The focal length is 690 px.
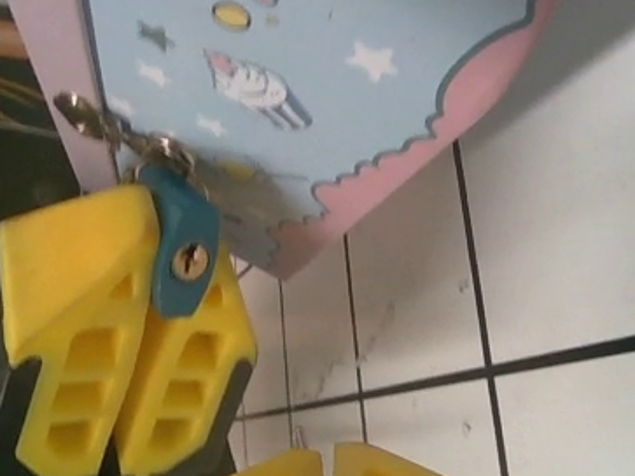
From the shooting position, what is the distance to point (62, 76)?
5.17 inches

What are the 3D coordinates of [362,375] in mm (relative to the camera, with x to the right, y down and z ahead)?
(20, 61, 309)

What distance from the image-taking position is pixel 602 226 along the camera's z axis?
17.6 cm

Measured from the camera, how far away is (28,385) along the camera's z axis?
13.3 centimetres

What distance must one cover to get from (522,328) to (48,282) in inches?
5.34

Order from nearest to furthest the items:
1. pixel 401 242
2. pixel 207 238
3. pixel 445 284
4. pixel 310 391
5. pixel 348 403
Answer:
pixel 207 238 < pixel 445 284 < pixel 401 242 < pixel 348 403 < pixel 310 391

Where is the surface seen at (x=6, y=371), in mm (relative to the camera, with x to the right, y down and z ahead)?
(-59, 25, 131)

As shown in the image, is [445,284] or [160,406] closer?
[160,406]

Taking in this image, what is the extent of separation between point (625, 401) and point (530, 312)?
1.58 inches

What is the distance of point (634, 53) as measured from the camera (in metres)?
0.168

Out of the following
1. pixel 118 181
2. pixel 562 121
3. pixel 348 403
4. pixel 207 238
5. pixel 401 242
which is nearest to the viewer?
pixel 207 238

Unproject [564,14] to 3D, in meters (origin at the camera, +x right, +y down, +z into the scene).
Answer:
(0.069, -0.062, 0.191)

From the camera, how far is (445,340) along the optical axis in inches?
9.67

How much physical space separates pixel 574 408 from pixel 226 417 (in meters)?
0.092

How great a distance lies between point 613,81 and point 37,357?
0.149 meters

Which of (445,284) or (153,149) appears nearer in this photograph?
(153,149)

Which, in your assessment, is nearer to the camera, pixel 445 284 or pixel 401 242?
pixel 445 284

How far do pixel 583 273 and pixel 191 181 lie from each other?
107 millimetres

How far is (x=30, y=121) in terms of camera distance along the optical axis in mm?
782

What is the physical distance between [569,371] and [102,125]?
0.135 meters

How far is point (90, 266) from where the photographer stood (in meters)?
0.133

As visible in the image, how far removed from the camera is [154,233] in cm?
13.5

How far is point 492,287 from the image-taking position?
220mm
